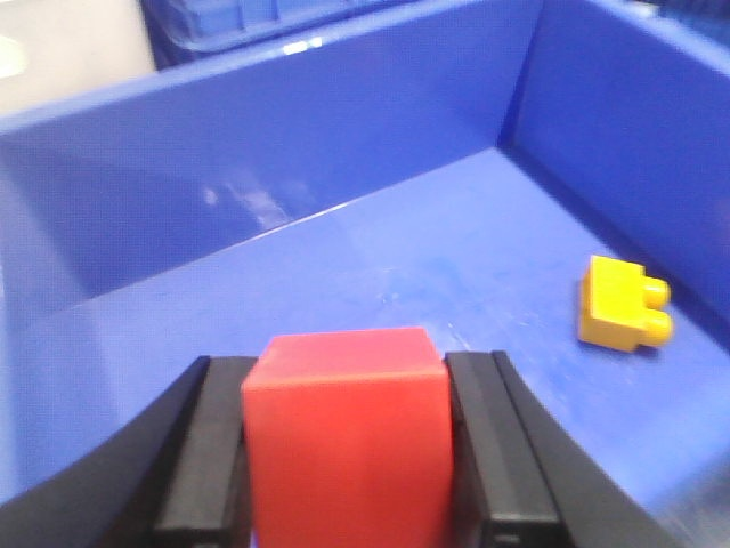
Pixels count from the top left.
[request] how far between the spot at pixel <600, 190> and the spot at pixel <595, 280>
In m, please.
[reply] A straight line from the spot at pixel <600, 190> to the spot at pixel <595, 280> would be 0.107 m long.
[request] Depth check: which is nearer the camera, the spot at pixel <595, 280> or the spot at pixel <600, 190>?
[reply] Depth-wise, of the spot at pixel <595, 280> and the spot at pixel <600, 190>, the nearer is the spot at pixel <595, 280>.
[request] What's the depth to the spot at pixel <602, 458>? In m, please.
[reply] In camera coordinates, the spot at pixel <602, 458> has a depth of 0.350 m.
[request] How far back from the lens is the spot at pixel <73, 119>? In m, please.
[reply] The camera sees the spot at pixel <73, 119> at a depth of 0.350 m.
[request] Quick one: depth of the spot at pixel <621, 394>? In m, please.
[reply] In this image, the depth of the spot at pixel <621, 394> is roughly 0.379 m.
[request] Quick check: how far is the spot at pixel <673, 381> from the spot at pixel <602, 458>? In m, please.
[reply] In the real scene, the spot at pixel <673, 381> and the spot at pixel <602, 458> are separated by 0.080 m, point to point.
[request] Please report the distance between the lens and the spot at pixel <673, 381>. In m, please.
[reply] In camera coordinates, the spot at pixel <673, 381> has a depth of 0.383 m.
